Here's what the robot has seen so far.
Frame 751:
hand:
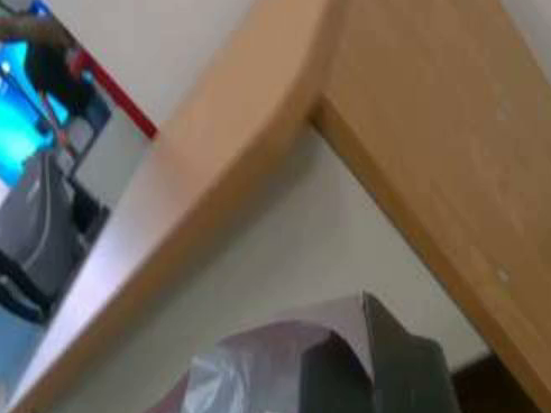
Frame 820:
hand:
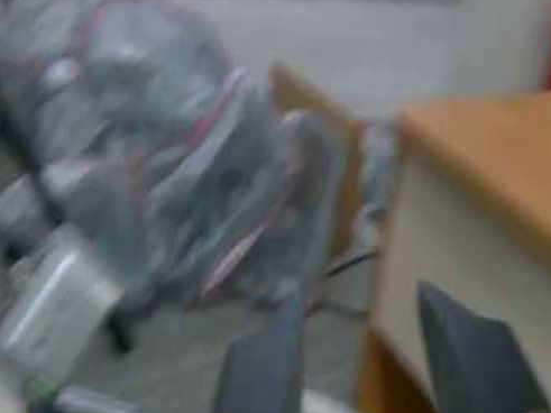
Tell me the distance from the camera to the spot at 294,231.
102.0cm, roughly.

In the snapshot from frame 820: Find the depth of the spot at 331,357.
The spot at 331,357 sits about 90.2cm away.

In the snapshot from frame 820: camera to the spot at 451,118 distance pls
45.4cm or so.

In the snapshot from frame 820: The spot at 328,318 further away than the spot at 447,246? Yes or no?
yes

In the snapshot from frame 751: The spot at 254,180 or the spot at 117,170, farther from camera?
The spot at 117,170 sits farther back.

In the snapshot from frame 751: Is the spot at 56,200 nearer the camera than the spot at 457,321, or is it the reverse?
The nearer one is the spot at 457,321.

